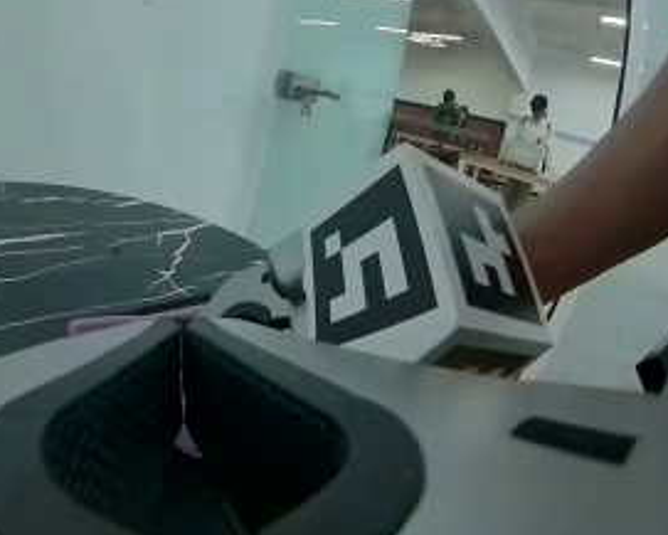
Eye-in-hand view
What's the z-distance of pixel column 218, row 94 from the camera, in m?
0.853 meters
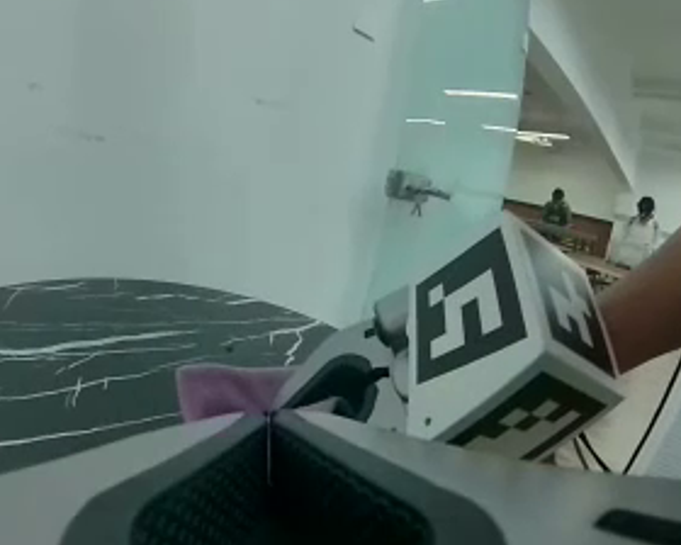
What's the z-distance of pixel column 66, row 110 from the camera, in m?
0.507 meters
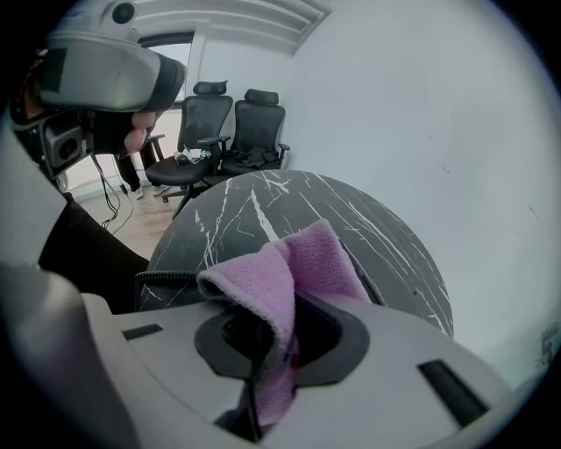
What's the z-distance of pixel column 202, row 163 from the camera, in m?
0.910 meters
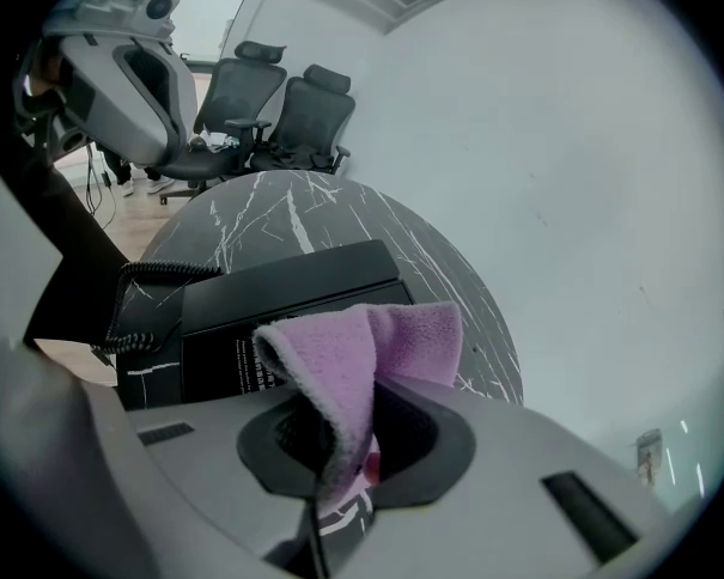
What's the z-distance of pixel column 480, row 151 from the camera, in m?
0.499 meters
